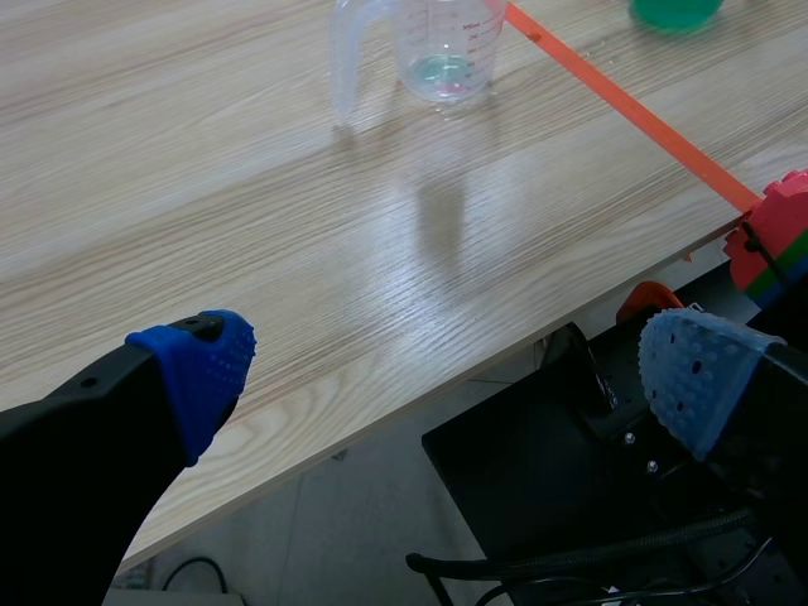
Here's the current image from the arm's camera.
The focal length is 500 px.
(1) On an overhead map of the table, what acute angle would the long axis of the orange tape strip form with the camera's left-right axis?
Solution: 60 degrees
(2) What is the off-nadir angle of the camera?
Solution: 31 degrees
